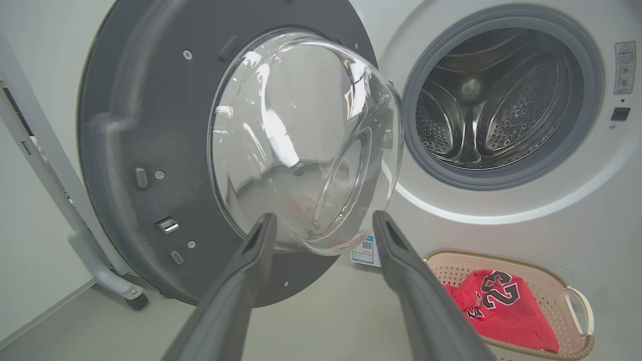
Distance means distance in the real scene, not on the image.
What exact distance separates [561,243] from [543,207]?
10.4 cm

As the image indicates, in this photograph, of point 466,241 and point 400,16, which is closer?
point 400,16

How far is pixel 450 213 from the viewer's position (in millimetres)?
566

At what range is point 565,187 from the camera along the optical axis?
1.495 feet

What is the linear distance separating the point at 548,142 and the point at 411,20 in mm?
341

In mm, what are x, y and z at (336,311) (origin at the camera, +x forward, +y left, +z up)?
(566, -35, -279)

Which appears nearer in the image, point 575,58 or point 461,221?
point 575,58

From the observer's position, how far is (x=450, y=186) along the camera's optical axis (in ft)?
1.810

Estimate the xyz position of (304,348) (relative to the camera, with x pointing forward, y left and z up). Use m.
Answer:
(0.494, 0.036, -0.320)

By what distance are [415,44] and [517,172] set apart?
32.5cm

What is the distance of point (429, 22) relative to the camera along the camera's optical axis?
417mm

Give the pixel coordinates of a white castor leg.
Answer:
(101, 271)

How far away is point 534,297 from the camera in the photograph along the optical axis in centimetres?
48.3

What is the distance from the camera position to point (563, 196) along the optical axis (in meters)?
0.460

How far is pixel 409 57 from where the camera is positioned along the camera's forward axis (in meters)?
0.457

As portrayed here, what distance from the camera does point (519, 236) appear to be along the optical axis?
532 millimetres

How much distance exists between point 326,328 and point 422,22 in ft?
2.066
